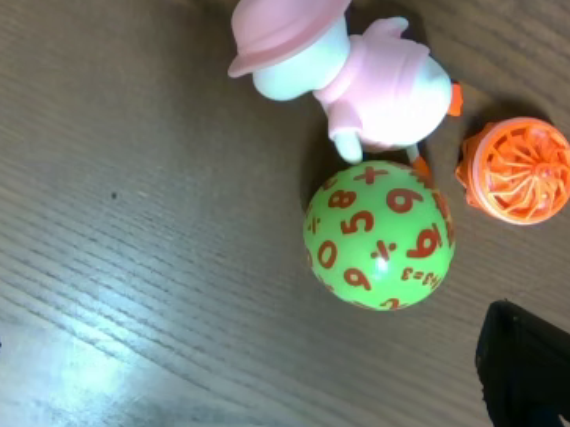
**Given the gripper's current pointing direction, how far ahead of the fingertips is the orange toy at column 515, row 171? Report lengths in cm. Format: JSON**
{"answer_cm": 14.3}

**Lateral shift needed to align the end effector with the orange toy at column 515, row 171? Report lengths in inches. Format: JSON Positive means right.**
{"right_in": 5.5}

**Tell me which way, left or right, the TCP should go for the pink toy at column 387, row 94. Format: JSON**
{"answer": "right"}

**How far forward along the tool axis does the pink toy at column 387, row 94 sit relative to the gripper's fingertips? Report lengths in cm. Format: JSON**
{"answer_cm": 13.9}

